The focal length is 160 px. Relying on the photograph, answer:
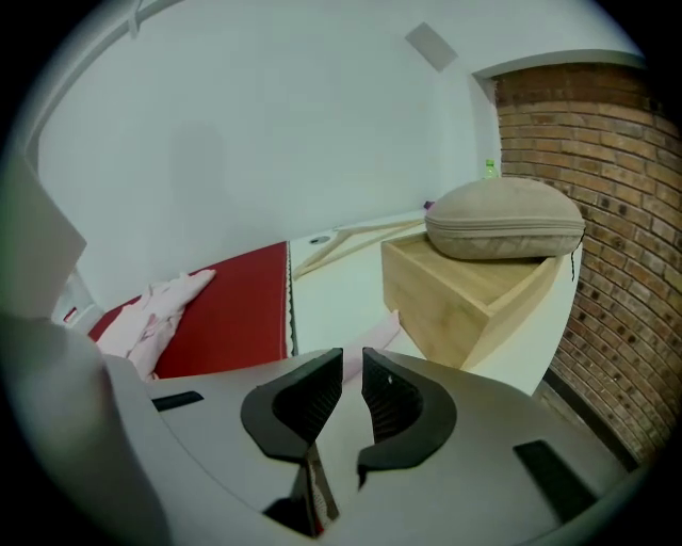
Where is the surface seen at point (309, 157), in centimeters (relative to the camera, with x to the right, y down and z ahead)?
(-12.6, -37.7, 46.3)

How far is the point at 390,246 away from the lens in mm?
141

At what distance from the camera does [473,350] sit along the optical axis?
7.6 cm

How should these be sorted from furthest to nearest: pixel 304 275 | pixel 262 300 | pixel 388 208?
pixel 388 208
pixel 304 275
pixel 262 300

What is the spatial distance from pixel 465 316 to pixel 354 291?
6.64 inches

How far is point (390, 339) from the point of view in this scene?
0.501 ft

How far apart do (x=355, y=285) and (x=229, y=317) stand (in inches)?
8.46

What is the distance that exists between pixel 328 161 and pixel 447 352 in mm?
597

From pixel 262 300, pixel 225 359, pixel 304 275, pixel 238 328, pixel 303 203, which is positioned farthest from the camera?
pixel 303 203

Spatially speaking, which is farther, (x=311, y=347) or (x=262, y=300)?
(x=262, y=300)

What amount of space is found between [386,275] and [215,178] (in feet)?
1.968

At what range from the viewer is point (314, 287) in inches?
10.34

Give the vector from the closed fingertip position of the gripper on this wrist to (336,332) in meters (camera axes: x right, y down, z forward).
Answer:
(-0.006, 0.017, 0.071)

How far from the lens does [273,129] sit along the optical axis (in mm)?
389

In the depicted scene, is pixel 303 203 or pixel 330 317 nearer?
pixel 330 317

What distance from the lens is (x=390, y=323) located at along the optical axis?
0.159 meters

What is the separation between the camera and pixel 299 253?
1.355 ft

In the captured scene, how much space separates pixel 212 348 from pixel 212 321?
69 millimetres

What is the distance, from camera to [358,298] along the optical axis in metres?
0.222

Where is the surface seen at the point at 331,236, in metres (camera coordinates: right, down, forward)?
(-0.048, -0.108, 0.489)

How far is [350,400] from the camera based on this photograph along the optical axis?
11.2cm

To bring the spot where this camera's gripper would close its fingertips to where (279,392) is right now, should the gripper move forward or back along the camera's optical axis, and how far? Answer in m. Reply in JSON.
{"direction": "back", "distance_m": 0.055}

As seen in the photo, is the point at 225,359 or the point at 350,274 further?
the point at 350,274

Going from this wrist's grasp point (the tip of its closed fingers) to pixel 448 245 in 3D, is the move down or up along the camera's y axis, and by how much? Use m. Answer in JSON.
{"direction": "up", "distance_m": 0.073}

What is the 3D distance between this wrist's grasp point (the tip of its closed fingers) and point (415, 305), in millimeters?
72

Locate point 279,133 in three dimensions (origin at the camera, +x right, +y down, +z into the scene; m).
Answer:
(-0.217, -0.439, 0.401)

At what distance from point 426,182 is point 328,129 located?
46.4 centimetres
